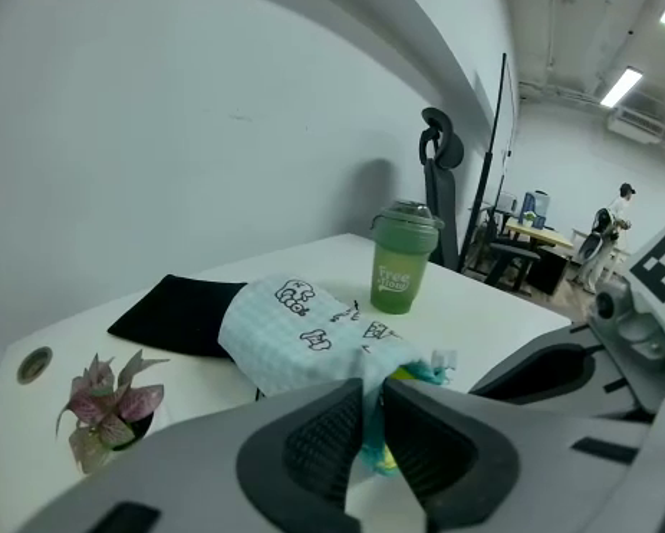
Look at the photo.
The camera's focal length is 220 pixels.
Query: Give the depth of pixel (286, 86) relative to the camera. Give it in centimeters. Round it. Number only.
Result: 43
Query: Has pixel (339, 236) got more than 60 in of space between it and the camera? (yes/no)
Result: no
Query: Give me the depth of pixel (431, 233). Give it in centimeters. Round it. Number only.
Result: 24
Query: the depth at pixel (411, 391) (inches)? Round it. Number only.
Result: 3
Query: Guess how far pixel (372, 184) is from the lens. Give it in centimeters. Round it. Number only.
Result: 77
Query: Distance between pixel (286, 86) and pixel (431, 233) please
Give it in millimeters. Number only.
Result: 481
